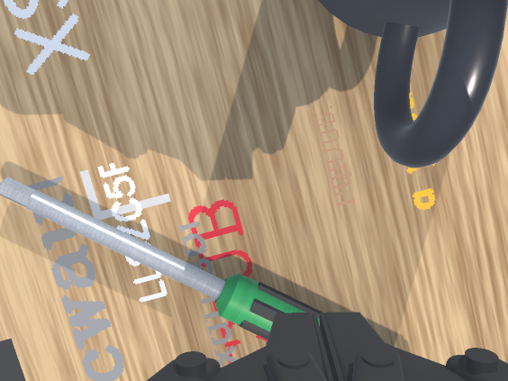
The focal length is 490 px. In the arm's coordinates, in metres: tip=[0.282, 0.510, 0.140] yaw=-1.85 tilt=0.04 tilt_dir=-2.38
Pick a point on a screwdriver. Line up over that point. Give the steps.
Screwdriver: pixel (229, 294)
Spot straight below the gripper: (288, 250)
Offset right in the image ≈ -0.019 m
Offset up in the image ≈ -0.009 m
Image right, in the arm's axes = (cos(yaw), sin(yaw)) = (cos(-1.85), sin(-1.85)) = (-0.276, -0.961)
Image up, in the arm's axes = (-sin(yaw), cos(yaw)) = (0.961, -0.276)
Move = offset right × image right + offset up × image up = -0.019 × (-0.276, -0.961) + (-0.009) × (0.961, -0.276) = (-0.003, 0.021) m
Goal = tip + move = (0.282, 0.510) + (-0.003, 0.021) = (0.279, 0.531) m
Length of the move = √((-0.003)² + 0.021²) = 0.021 m
Lined up already (within 0.02 m)? 0.021 ≥ 0.02, so no
